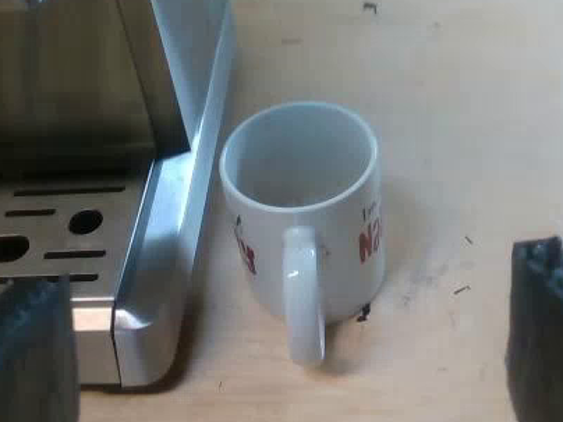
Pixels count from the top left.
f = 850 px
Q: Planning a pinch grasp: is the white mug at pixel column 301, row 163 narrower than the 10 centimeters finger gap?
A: yes
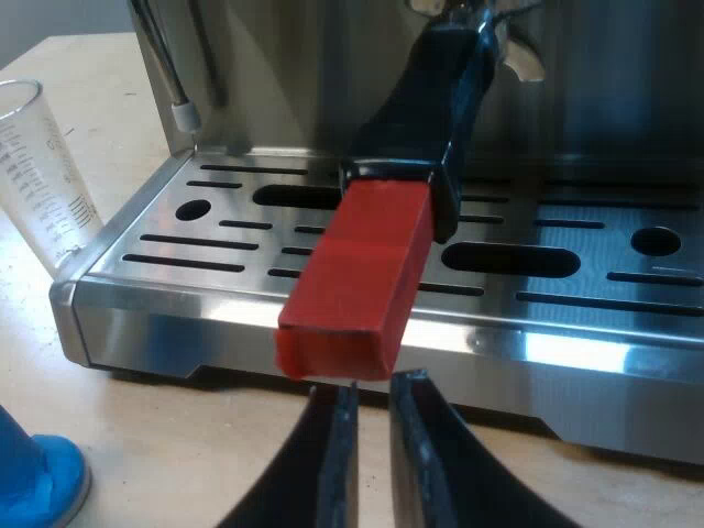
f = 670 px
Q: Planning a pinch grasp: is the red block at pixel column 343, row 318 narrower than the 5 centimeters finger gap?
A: yes
